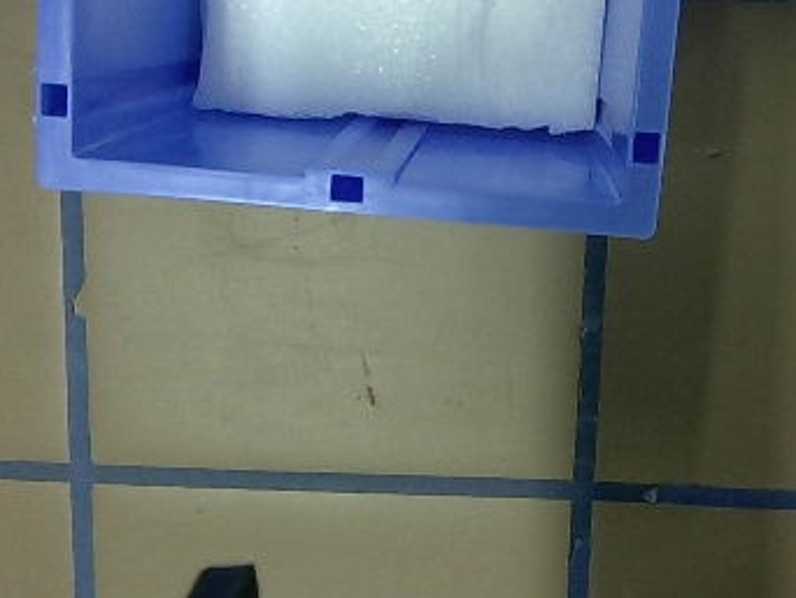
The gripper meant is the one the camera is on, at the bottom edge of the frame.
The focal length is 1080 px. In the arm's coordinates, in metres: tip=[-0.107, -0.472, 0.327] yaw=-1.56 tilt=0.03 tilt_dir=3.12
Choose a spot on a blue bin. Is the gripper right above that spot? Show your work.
Blue bin: pixel (122, 129)
Going straight down, the gripper lands at: (530, 220)
Offset right in the picture ≈ -0.147 m
Offset up in the picture ≈ 0.053 m
Picture right, in the arm's axes = (cos(yaw), sin(yaw)) = (cos(-1.56), sin(-1.56)) = (0.011, -1.000)
Picture up, in the arm's axes = (-sin(yaw), cos(yaw)) = (1.000, 0.011)
Move = offset right × picture right + offset up × picture up = -0.147 × (0.011, -1.000) + 0.053 × (1.000, 0.011) = (0.051, 0.148) m
New position = tip + move = (-0.107, -0.472) + (0.051, 0.148) = (-0.056, -0.324) m
Distance to move = √(0.051² + 0.148²) = 0.157 m
Lined up (within 0.02 m)? 0.157 ≥ 0.02, so no
